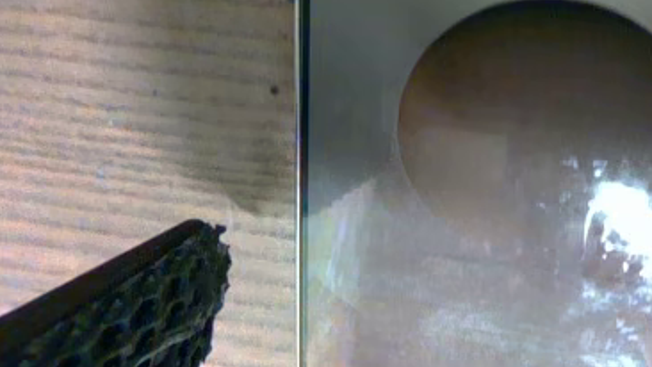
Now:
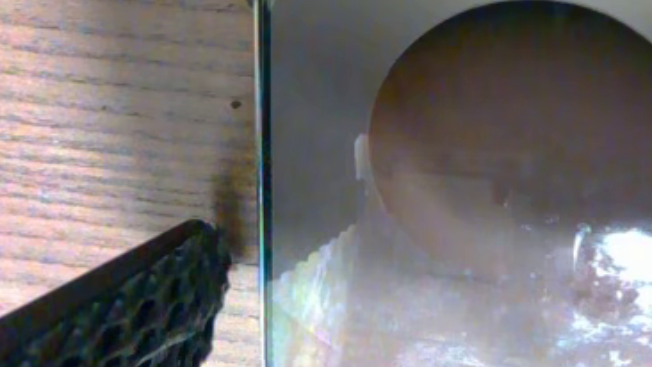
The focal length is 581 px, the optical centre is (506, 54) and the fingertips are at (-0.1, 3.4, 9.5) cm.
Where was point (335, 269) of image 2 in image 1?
[364, 241]
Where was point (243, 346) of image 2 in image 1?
[277, 311]
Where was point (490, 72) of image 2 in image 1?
[509, 62]
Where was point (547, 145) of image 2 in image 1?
[560, 129]
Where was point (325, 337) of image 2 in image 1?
[354, 303]
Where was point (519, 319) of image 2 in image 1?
[532, 288]
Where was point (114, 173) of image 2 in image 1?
[163, 152]
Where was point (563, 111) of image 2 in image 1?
[576, 98]
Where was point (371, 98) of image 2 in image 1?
[399, 86]
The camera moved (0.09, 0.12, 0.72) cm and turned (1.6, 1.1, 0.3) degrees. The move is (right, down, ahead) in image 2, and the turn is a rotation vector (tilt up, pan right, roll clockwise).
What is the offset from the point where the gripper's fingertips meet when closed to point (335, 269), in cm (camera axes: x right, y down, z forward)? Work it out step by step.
Same point in image 1: (364, 241)
Lens distortion: small
With the camera's turn undone = (364, 241) rotated by (-1.6, -1.1, -0.3) degrees = (352, 261)
Disparity in x = 352 − 335 = 17 px
Pixels from centre = 352 − 506 = -154 px
Depth = (focal length × move right − pixels from centre × move ahead) / disparity = (581 × 0.09 − (-154) × 0.72) / 17 = (52.29 − (-110.88)) / 17 = 163.17 / 17 = 9.6 cm
Right of the camera = (x − centre x) × depth / focal length = (335 − 506) × 9.6 / 581 = -2.8 cm
Down from the camera = (y − centre y) × depth / focal length = (269 − 54) × 9.6 / 581 = 3.6 cm
From the fingertips = (right, down, depth) − fingertips = (-2.8, 3.6, 9.6) − (-0.1, 3.4, 9.5) = (-2.7, 0.2, 0.1) cm
If I closed now, would that point be between the fingertips? maybe
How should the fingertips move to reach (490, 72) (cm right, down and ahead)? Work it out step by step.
Same point in image 1: (509, 62)
Lens distortion: small
With the camera's turn undone = (509, 62) rotated by (-1.6, -1.1, -0.3) degrees = (498, 78)
Disparity in x = 498 − 490 = 8 px, too small to triangulate
Depth ≈ 8.0 cm
Right of the camera = (x − centre x) × depth / focal length = (490 − 506) × 8.0 / 581 = -0.2 cm
Down from the camera = (y − centre y) × depth / focal length = (72 − 54) × 8.0 / 581 = 0.2 cm
From the fingertips = (right, down, depth) − fingertips = (-0.2, 0.2, 8.0) − (-0.1, 3.4, 9.5) = (-0.1, -3.2, -1.5) cm
If I closed now, would that point be between the fingertips? no
